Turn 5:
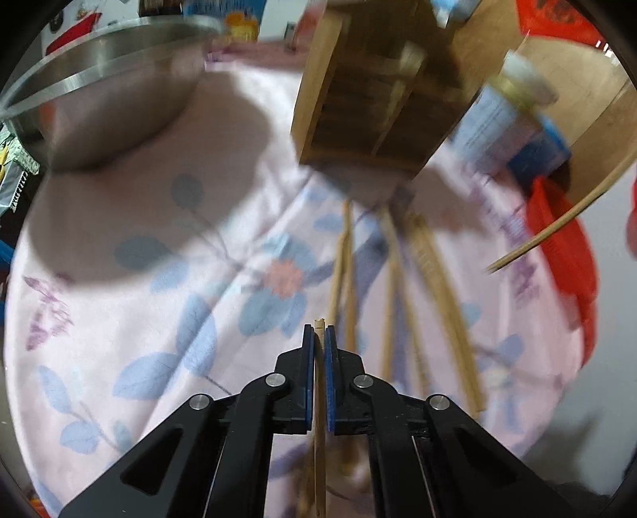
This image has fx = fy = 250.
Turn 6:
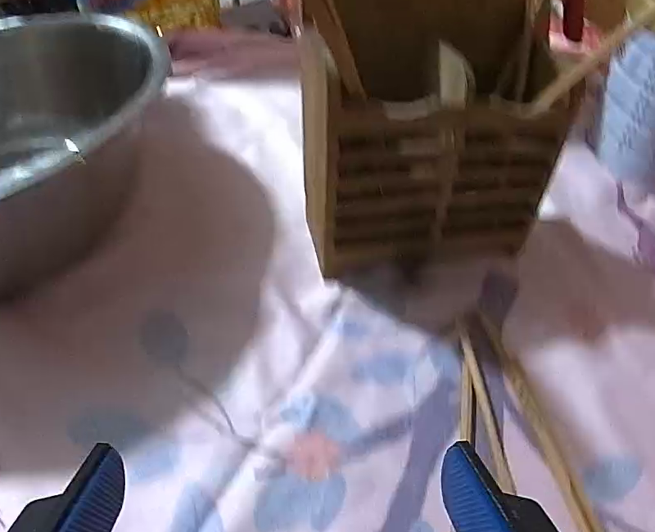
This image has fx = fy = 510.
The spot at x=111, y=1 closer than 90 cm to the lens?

yes

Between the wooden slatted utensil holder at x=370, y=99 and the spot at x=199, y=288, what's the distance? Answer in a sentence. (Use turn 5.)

I'd say 18.6 cm.

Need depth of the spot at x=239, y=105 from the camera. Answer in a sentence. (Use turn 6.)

I'd estimate 44.1 cm.

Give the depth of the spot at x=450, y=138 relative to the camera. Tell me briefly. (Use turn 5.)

Estimated at 35.3 cm.

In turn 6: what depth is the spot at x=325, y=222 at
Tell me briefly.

27.4 cm, roughly.

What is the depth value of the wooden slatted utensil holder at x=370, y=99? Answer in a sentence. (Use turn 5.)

It's about 15.5 cm away.

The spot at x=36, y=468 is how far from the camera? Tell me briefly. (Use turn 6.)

Maybe 21.4 cm.

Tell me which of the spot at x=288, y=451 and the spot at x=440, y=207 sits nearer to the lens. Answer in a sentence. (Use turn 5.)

Pretty sure it's the spot at x=288, y=451.

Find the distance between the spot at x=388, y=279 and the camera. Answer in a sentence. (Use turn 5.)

Its depth is about 18.6 cm.

